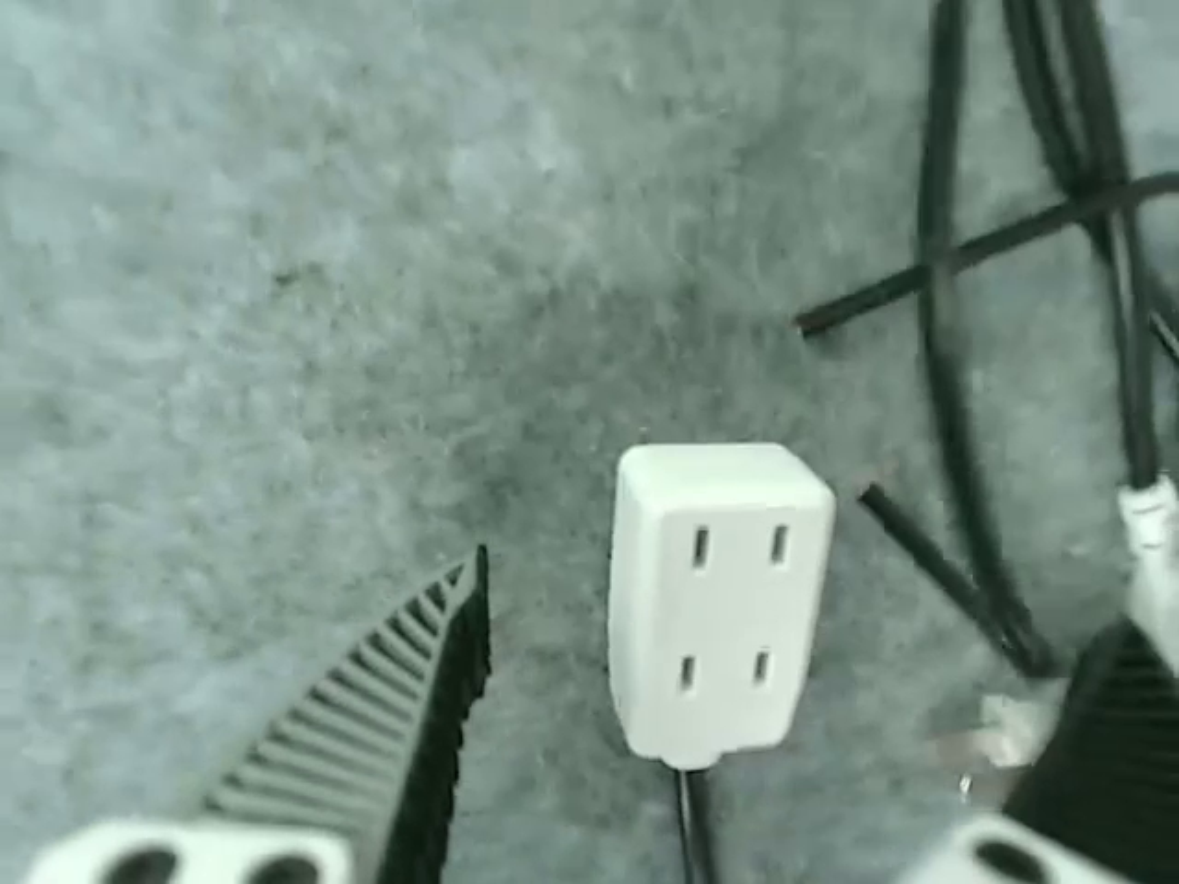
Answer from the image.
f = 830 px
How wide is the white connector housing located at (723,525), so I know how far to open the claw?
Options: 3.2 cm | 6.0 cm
3.2 cm

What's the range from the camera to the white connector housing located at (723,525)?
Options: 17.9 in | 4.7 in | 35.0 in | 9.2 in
4.7 in

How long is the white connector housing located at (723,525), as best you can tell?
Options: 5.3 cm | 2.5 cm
5.3 cm

